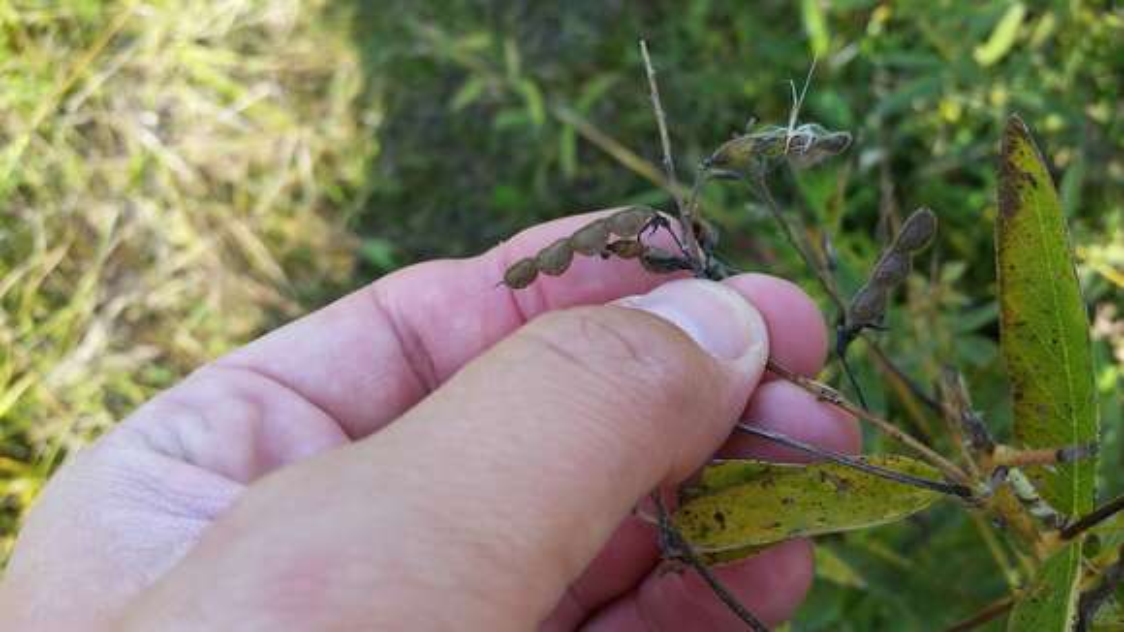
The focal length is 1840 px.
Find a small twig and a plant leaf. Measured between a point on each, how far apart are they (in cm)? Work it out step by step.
Small twig: pixel (857, 464), depth ≈ 24.8 cm
Plant leaf: pixel (1043, 322), depth ≈ 25.4 cm
Gap in the image plane ≈ 3.3 cm
Depth gap = 25.4 - 24.8 = 0.6 cm
Straight-line distance = sqrt(gap in the image plane^2 + depth gap^2) = sqrt(3.3^2 + 0.6^2) = 3.4 cm
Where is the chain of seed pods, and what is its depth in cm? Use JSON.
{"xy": [601, 247], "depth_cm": 25.8}
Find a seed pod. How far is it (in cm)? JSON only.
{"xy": [814, 144], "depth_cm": 25.8}
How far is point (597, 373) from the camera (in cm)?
25.0
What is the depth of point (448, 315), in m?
0.341
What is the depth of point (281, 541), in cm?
23.0
